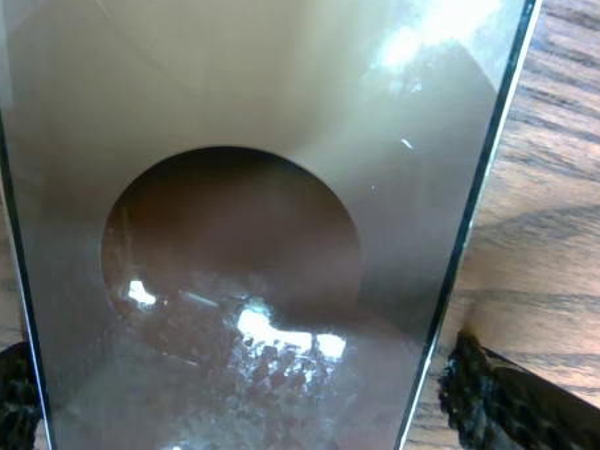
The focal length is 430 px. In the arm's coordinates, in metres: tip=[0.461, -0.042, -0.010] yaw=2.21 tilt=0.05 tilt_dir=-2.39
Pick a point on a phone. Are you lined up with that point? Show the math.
Phone: at (245, 119)
Where the gripper would land: (249, 365)
Error right in the image ≈ -0.001 m
Error up in the image ≈ 0.056 m
Image right, in the arm's axes = (cos(yaw), sin(yaw)) = (cos(2.21), sin(2.21)) = (-0.597, 0.803)
Image up, in the arm's axes = (-sin(yaw), cos(yaw)) = (-0.803, -0.597)
Move = error right · image right + error up · image up = -0.001 · (-0.597, 0.803) + 0.056 · (-0.803, -0.597) = (-0.044, -0.034) m
Target = tip + move = (0.461, -0.042) + (-0.044, -0.034) = (0.417, -0.076) m
Distance to move = √((-0.044)² + (-0.034)²) = 0.056 m
Lined up (within 0.02 m)? 0.056 ≥ 0.02, so no
